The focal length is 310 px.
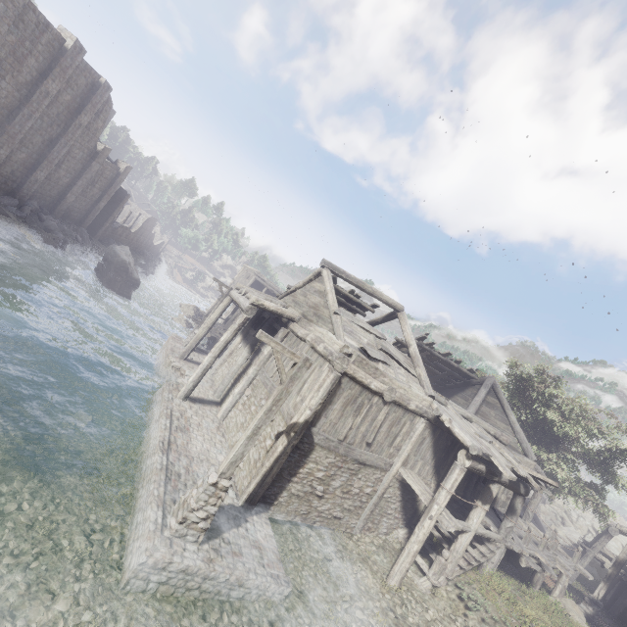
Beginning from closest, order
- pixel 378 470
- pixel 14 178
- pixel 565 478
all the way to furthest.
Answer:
pixel 378 470 → pixel 565 478 → pixel 14 178

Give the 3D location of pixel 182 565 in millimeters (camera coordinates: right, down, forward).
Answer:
(-2796, 5394, 6703)

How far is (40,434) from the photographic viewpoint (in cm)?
870

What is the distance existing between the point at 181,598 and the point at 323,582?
438 centimetres

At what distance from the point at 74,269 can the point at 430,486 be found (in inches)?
1171

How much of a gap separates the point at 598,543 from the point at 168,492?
99.7ft

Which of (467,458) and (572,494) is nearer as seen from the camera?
(467,458)

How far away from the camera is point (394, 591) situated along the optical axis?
1020 cm

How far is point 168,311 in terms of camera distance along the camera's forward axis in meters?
36.2

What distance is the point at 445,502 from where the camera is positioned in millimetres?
10484

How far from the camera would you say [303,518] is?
11172 mm

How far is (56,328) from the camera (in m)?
14.9

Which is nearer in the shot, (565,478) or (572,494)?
(565,478)

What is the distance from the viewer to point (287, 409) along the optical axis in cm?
1084

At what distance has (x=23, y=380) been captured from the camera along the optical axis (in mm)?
10234

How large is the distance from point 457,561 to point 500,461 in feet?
13.8

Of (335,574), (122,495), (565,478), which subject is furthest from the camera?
(565,478)

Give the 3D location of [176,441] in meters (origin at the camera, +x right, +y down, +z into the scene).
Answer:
(-4.61, 4.31, 10.57)

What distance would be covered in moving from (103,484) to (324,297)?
9.56 m

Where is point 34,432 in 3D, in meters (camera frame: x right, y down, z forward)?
(-7.68, 3.28, 8.63)

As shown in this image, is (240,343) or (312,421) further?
(240,343)

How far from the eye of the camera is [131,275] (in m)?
30.9

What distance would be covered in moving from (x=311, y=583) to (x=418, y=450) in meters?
6.17
